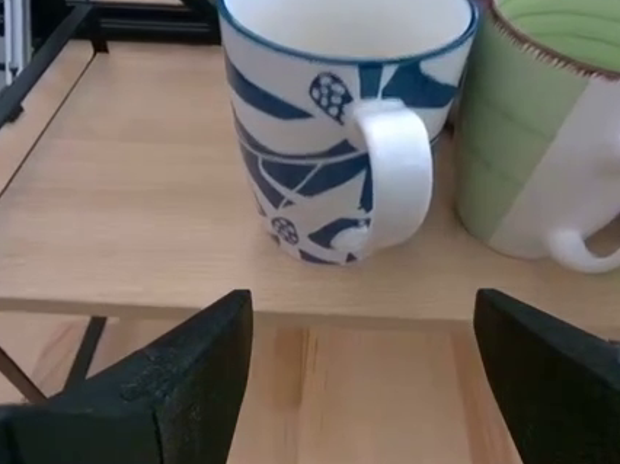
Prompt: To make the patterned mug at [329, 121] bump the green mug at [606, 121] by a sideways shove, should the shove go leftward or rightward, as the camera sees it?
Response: rightward

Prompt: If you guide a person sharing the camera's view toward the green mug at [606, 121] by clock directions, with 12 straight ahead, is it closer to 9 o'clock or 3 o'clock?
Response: 3 o'clock

